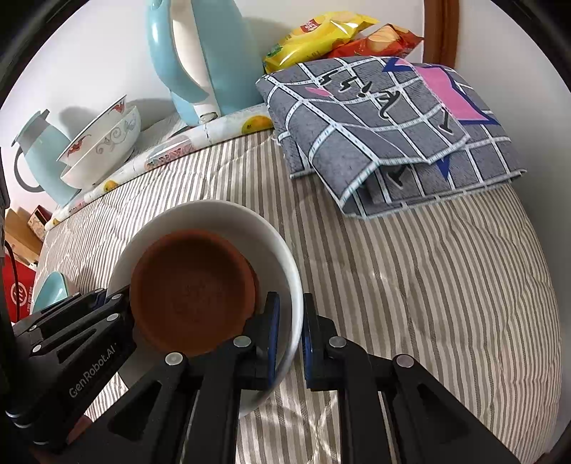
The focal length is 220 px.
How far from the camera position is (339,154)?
0.421 feet

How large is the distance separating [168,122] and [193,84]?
8.18 inches

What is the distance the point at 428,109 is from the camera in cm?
15.8

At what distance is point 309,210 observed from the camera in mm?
177

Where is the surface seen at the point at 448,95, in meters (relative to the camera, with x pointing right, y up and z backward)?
(0.173, 0.160, -0.150)

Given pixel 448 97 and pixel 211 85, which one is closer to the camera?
pixel 448 97

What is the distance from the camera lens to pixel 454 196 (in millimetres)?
160

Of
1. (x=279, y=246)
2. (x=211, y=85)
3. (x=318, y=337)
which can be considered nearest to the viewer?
(x=318, y=337)

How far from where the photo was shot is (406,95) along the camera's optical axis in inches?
6.43

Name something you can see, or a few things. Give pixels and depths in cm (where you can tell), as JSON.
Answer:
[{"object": "smaller brown bowl", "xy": [192, 292], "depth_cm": 11.9}, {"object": "white bowl", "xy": [213, 217], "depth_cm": 12.5}, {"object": "blue jug", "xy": [43, 157]}, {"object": "folded grey checked cloth", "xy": [392, 121], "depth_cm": 16.4}, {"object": "light blue kettle", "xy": [200, 60]}]

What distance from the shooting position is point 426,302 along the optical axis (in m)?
0.13

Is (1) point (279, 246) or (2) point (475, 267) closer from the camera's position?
(1) point (279, 246)

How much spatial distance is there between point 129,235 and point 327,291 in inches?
8.86

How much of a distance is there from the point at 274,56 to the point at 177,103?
6.02 inches

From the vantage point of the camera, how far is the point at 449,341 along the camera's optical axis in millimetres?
112

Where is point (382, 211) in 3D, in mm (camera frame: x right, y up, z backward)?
(74, 25, -164)

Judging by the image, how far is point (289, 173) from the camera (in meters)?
0.20

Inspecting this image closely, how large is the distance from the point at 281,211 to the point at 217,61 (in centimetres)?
20.5
